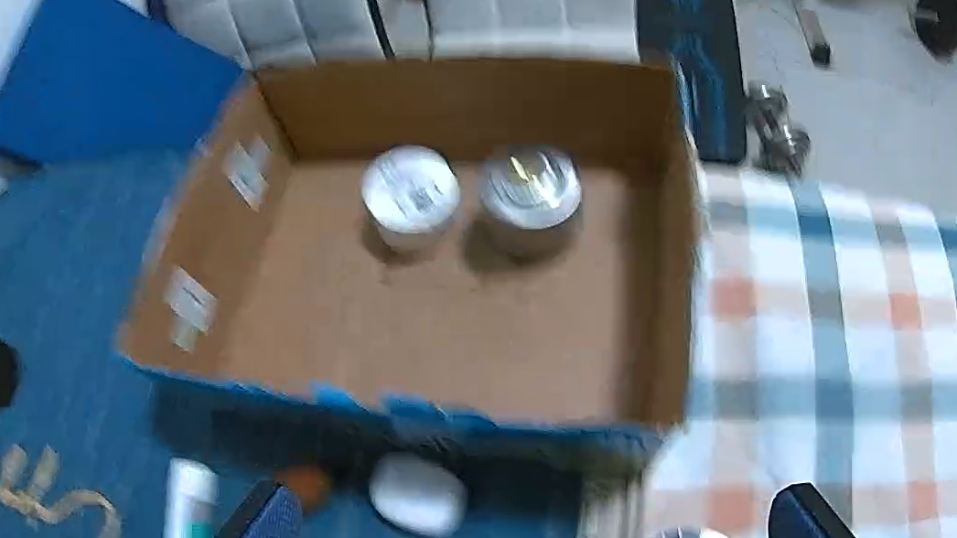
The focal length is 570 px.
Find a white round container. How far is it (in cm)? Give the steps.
Pixel: (412, 193)
Edge pixels: (370, 220), (453, 174)
Apparent size = sqrt((453 - 370)^2 + (220 - 174)^2) = 95 px
Actual size ≈ 6.8 cm
Depth = focal length * actual size / apparent size = 570 * 6.8 / 95 = 40.8 cm
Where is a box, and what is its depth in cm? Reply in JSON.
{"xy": [264, 293], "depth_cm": 40.6}
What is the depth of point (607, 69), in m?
0.346
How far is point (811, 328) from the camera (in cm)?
36.0
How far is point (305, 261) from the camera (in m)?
0.415
